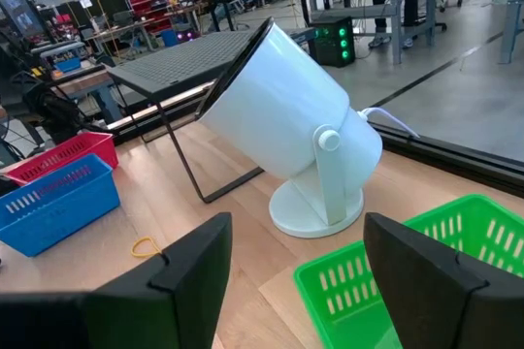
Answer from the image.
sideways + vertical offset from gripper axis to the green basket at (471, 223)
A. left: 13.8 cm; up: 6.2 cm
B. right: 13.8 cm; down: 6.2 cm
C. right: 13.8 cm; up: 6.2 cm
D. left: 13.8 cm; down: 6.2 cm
B
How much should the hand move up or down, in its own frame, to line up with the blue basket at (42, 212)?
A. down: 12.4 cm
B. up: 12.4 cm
A
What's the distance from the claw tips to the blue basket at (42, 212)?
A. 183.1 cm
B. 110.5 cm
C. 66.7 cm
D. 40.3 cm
D
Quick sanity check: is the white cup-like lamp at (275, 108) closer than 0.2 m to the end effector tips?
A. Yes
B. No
A
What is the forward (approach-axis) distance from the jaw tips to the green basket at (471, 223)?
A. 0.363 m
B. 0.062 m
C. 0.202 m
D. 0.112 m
D
